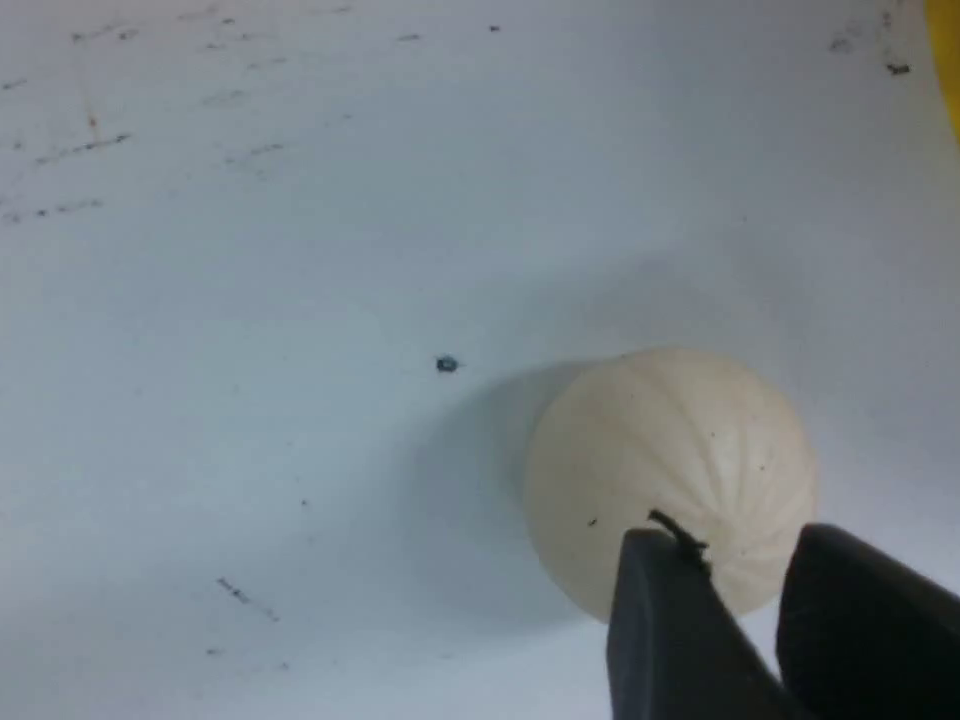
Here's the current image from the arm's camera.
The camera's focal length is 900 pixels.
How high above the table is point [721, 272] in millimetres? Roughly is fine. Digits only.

0

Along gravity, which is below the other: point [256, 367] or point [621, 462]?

point [256, 367]

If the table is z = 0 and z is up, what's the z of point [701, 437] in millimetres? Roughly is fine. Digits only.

37

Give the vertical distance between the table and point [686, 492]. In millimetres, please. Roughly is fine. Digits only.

41

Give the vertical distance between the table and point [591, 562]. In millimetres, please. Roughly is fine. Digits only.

35

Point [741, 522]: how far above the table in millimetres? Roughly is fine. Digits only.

42

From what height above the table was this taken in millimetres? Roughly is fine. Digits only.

177

